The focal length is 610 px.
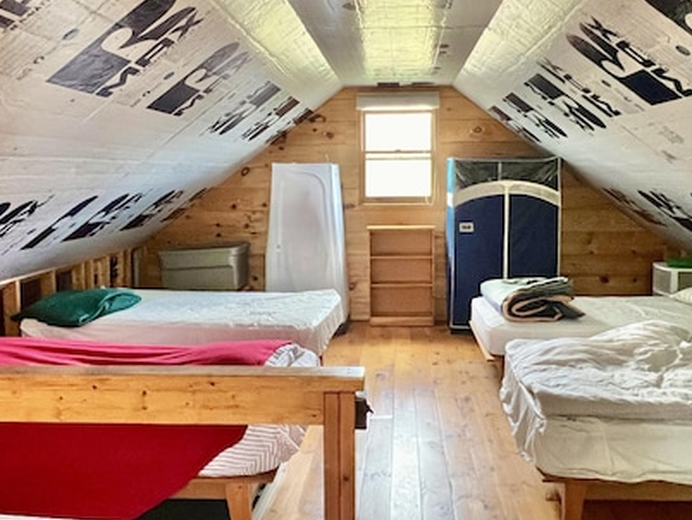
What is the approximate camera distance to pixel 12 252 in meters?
3.36

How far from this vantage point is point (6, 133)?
6.62 feet

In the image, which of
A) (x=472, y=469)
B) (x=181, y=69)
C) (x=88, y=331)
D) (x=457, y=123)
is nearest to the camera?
(x=181, y=69)

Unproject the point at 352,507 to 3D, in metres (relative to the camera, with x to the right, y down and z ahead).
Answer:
(0.02, 0.61, 1.57)

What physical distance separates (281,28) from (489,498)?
2198mm

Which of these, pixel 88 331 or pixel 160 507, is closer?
pixel 160 507

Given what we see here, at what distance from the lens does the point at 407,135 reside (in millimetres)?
5348

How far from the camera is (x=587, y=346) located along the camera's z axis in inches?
111

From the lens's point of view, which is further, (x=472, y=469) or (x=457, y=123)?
(x=457, y=123)

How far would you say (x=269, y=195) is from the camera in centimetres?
541

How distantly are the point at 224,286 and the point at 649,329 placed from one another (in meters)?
3.34

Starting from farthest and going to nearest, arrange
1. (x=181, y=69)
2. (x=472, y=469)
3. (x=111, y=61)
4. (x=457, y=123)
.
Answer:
(x=457, y=123) > (x=472, y=469) > (x=181, y=69) > (x=111, y=61)

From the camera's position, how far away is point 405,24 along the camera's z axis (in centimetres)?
282

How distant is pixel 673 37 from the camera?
181 cm

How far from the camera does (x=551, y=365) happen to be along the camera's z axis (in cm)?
269

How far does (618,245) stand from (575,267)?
0.41 m

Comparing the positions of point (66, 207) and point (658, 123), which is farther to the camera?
point (66, 207)

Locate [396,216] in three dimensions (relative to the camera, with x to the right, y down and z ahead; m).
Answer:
(0.46, -0.40, 5.37)

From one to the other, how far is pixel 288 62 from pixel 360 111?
2.11 meters

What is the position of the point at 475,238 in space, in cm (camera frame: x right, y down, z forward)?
(103, -18, 475)

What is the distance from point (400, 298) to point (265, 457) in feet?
11.1

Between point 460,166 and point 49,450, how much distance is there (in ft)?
11.6

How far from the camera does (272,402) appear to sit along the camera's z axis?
5.10ft
